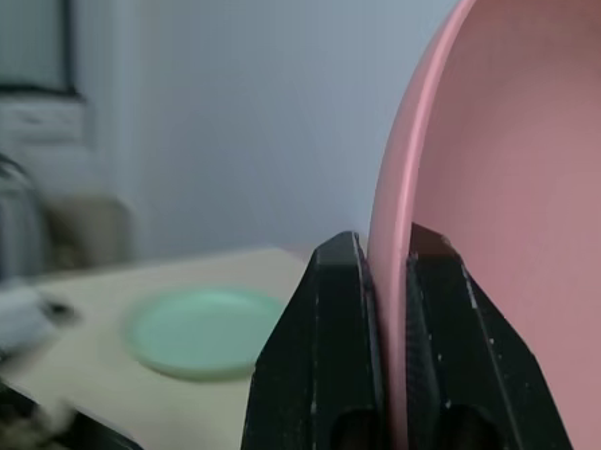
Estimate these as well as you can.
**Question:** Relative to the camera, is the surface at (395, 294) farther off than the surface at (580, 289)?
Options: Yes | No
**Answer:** No

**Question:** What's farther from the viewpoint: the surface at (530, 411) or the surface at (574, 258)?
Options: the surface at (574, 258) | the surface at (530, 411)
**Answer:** the surface at (574, 258)

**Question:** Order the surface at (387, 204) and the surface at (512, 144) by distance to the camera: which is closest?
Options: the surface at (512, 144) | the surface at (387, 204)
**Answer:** the surface at (387, 204)

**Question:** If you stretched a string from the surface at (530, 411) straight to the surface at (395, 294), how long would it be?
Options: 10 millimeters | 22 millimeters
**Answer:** 22 millimeters

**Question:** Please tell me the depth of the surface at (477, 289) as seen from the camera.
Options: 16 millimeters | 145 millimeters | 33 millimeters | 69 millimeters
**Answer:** 69 millimeters

